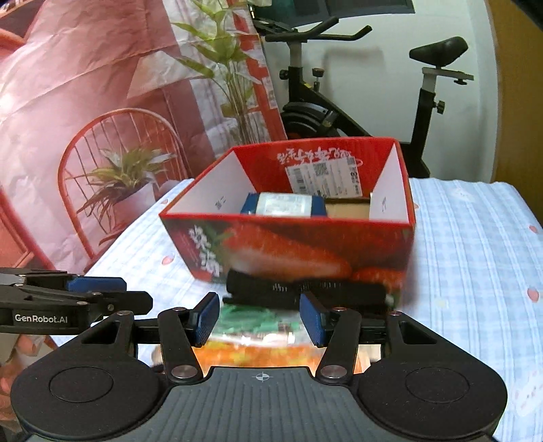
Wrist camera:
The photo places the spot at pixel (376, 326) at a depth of 8 centimeters.
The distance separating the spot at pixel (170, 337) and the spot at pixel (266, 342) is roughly 16 centimeters.
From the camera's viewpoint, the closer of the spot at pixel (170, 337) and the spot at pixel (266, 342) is the spot at pixel (170, 337).
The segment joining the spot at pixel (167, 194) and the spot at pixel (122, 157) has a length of 18 centimeters.
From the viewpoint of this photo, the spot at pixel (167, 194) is 71 centimeters away.
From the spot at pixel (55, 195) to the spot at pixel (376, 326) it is 73 centimeters.
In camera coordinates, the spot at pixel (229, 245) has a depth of 30 centimeters.
